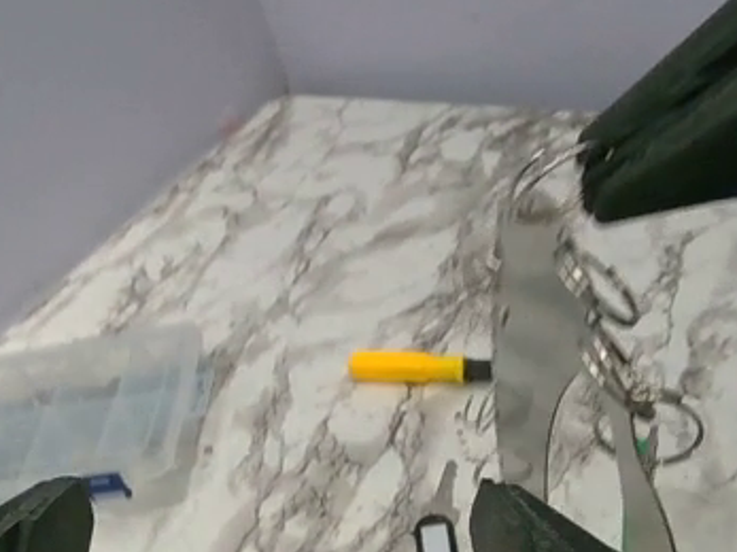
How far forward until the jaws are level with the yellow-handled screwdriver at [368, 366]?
About 0.292 metres
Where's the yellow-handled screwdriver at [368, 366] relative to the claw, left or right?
Right
